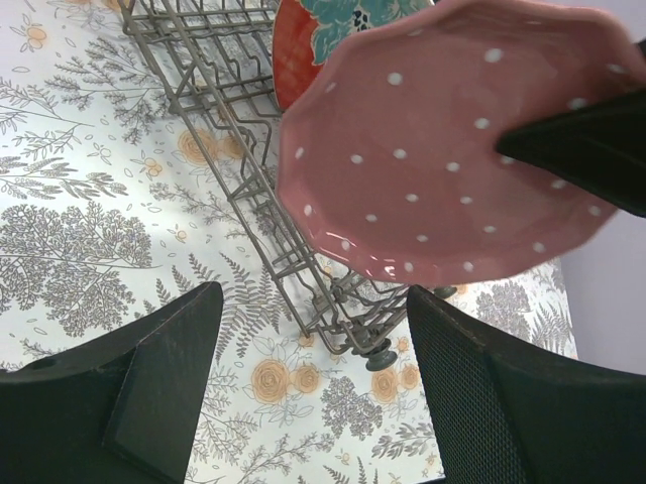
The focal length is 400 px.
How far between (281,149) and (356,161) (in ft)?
0.15

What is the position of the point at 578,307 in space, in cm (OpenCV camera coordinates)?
(51.3, 11.9, 76.2)

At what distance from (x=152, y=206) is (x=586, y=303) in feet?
2.60

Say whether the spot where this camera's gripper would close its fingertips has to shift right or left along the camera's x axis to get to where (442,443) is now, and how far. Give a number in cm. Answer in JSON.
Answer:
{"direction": "right", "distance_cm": 3.6}

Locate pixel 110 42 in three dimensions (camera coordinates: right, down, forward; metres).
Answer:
(-0.191, -0.189, 0.365)

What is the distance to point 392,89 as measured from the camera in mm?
191

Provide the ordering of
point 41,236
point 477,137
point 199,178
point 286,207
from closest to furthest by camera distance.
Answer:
point 477,137 → point 286,207 → point 41,236 → point 199,178

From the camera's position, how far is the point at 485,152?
0.702ft

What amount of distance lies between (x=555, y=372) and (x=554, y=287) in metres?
0.78

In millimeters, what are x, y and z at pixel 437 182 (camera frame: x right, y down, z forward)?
(72, -38, 233)

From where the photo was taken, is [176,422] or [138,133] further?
[138,133]

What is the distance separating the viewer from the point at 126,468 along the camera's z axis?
0.08 metres

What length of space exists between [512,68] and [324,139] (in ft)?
0.31

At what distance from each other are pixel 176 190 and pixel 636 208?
337 millimetres

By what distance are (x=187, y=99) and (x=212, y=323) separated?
321mm

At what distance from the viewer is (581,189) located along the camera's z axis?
0.718ft

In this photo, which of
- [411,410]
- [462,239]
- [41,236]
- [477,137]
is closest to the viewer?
[477,137]

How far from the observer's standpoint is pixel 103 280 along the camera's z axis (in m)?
0.31

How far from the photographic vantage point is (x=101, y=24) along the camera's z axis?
1.196 feet

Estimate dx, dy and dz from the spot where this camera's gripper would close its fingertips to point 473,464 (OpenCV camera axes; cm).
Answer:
(3.6, 3.0, -6.4)

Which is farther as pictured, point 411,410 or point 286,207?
point 411,410

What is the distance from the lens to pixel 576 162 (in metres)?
0.19

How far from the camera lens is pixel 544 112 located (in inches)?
7.55

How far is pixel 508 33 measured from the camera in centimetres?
16.5

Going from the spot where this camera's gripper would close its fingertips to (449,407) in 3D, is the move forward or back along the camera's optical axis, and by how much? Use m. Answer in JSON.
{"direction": "back", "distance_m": 0.048}

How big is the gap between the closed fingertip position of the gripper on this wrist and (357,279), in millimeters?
319

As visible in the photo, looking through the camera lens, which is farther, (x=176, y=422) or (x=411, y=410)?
(x=411, y=410)
